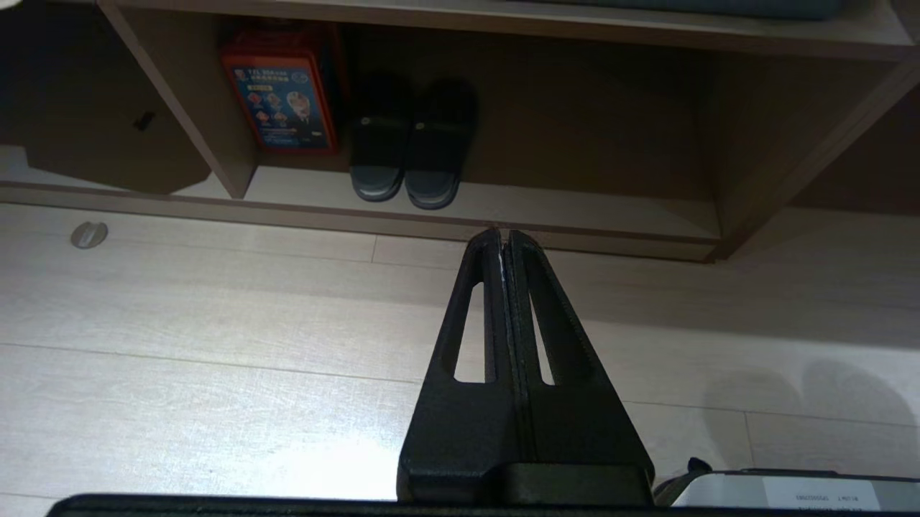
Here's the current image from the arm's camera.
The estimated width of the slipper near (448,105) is 10 cm.
